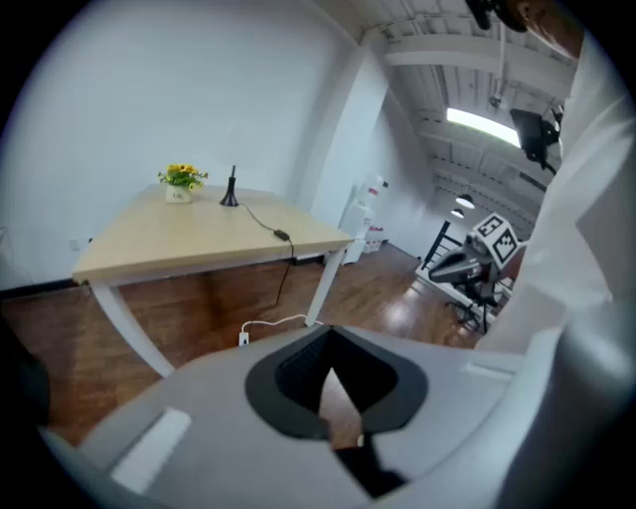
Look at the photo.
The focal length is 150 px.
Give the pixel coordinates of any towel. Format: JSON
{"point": null}
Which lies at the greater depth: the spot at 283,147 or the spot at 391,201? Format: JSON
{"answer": "spot at 391,201"}
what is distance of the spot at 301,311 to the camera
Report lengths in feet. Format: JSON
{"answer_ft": 3.7}
